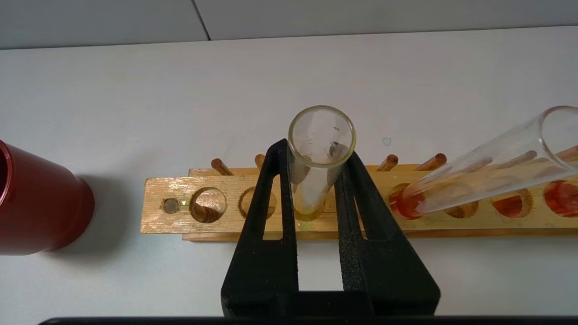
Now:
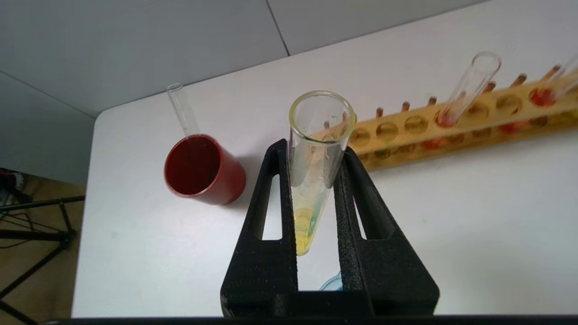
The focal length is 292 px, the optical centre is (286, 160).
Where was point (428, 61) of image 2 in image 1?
[395, 94]
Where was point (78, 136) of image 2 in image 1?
out of view
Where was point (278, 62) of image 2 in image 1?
[190, 46]
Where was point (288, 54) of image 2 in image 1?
[208, 38]
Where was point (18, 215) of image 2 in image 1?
out of view
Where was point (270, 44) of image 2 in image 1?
[179, 15]
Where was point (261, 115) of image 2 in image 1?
[146, 118]
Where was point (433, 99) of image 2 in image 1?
[394, 159]
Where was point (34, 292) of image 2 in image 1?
out of view
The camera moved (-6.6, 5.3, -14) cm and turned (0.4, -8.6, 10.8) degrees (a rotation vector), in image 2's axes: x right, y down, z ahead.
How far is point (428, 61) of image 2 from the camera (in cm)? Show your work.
Match in image 1: (395, 94)
Lens distortion: small
Corrected for the turn = (395, 94) rotated by (-0.4, 8.6, -10.8) degrees = (432, 67)
Parallax in y = 67 - 61 = 6 px, too small to triangulate
Depth ≈ 42.0 cm
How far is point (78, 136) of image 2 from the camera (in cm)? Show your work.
Match in image 1: out of view, so can't triangulate
Depth ≈ 65.8 cm
